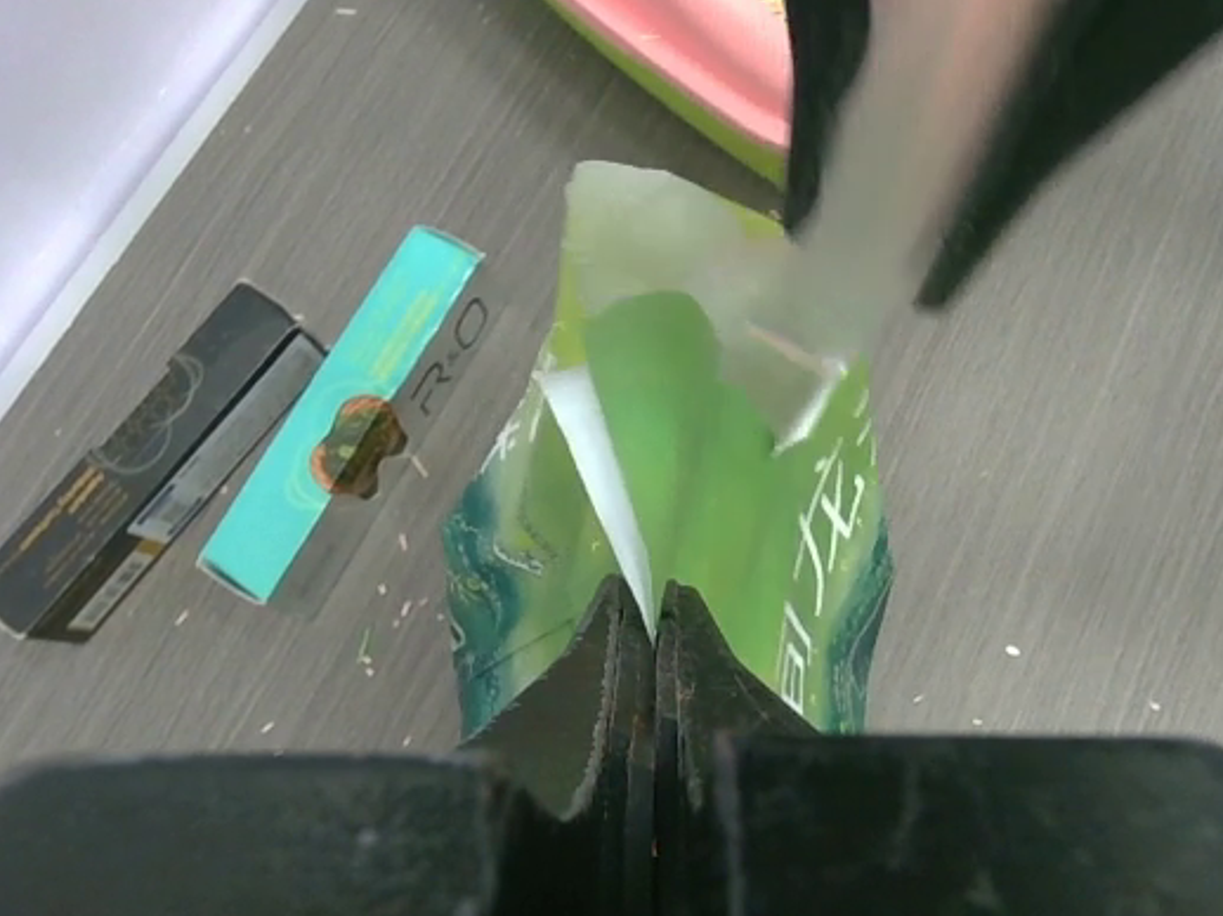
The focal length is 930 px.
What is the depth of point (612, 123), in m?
0.505
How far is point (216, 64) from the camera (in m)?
0.549
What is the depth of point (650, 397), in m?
0.153
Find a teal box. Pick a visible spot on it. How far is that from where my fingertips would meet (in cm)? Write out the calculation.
Where the fingertips would meet: at (651, 602), depth ≈ 14.9 cm
Teal box: at (296, 525), depth ≈ 40.6 cm
Forward = object depth − fingertip depth = 40.6 − 14.9 = 25.7 cm
Right of the fingertips ≈ -16.2 cm
Down from the fingertips ≈ -0.2 cm
Total distance = √(forward² + right² + down²) = √(25.7² + (-16.2)² + (-0.2)²) = 30.4 cm
